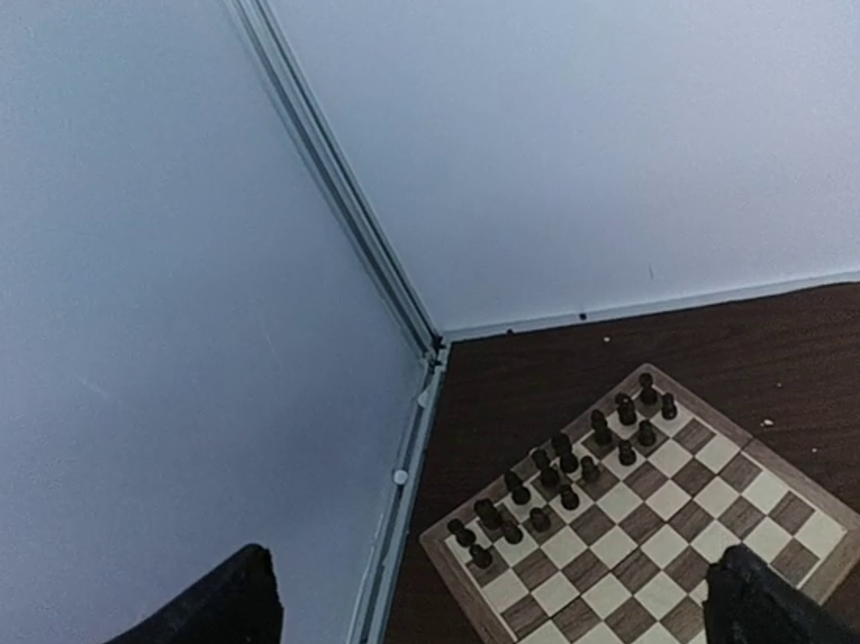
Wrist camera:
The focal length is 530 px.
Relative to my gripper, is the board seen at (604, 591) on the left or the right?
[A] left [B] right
B
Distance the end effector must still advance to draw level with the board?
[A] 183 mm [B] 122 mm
A
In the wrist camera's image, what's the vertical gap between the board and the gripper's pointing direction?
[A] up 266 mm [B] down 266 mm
B
